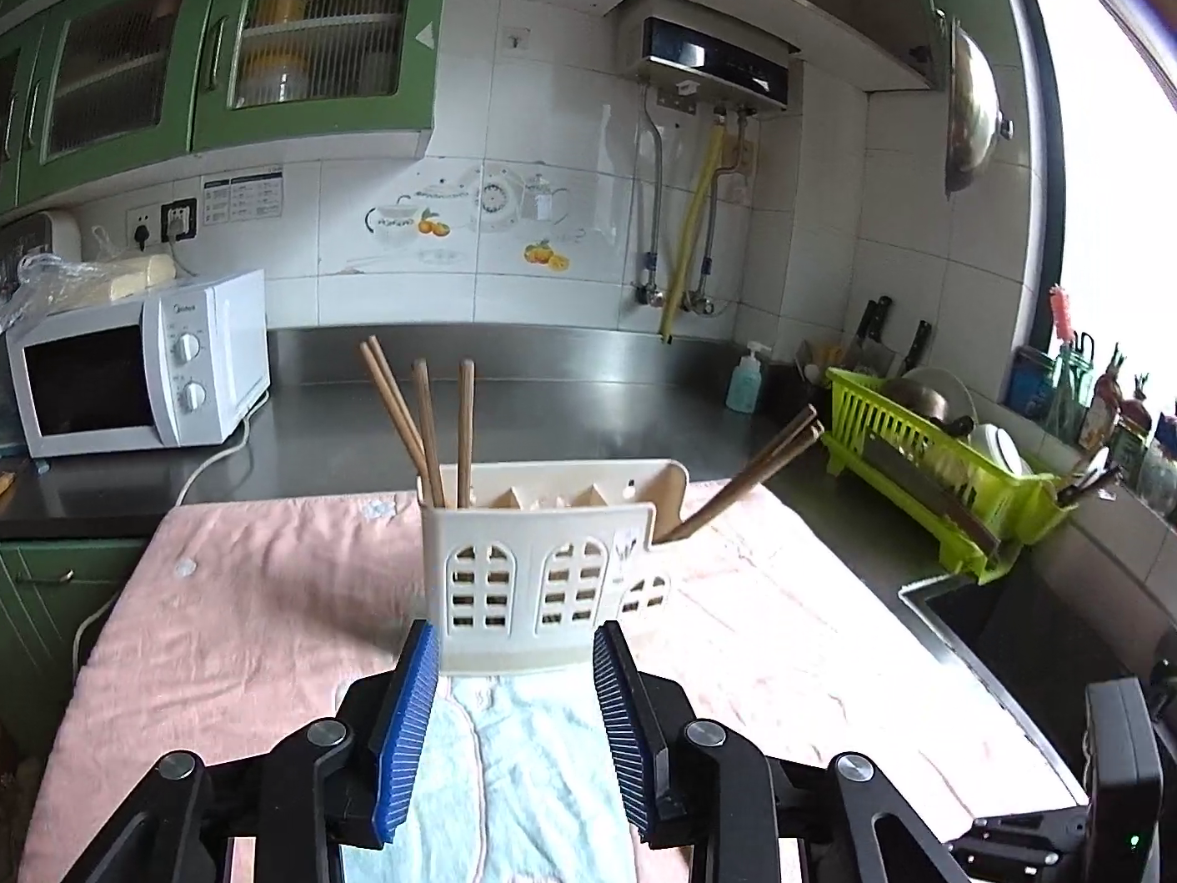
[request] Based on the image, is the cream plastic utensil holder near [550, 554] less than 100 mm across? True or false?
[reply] false
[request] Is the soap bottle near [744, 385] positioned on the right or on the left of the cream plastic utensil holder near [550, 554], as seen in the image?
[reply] right
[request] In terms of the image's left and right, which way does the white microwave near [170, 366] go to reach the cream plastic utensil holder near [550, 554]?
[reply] right
